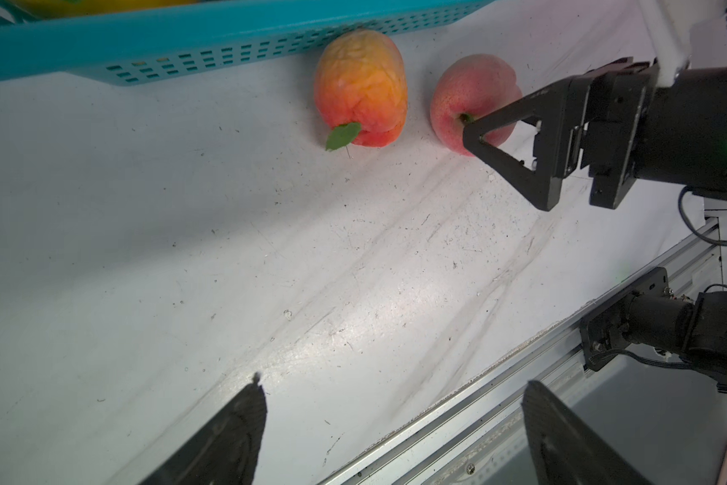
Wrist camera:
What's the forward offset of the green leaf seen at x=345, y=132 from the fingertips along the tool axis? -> About 144 millimetres
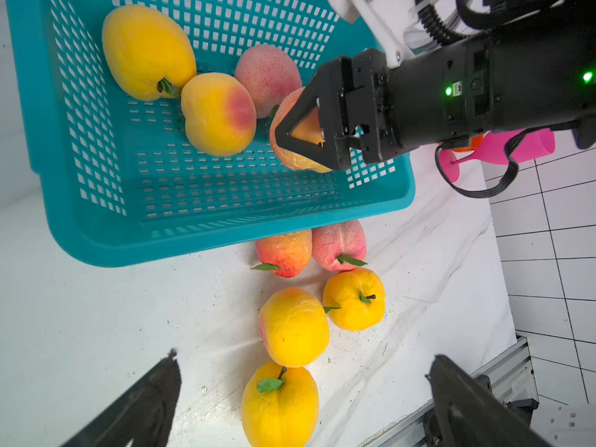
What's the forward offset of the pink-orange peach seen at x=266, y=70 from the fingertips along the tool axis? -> About 258 millimetres
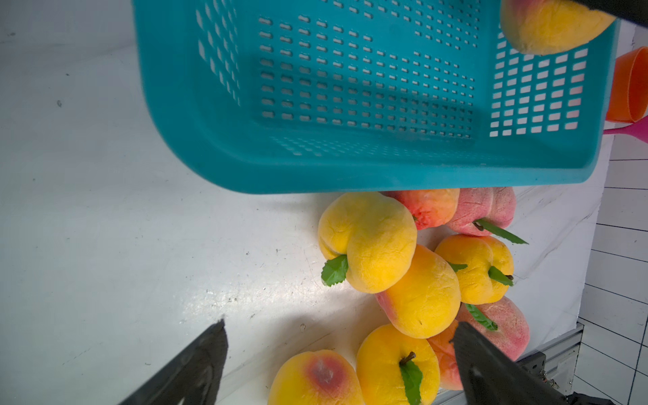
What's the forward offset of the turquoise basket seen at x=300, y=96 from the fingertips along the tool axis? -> About 143 millimetres
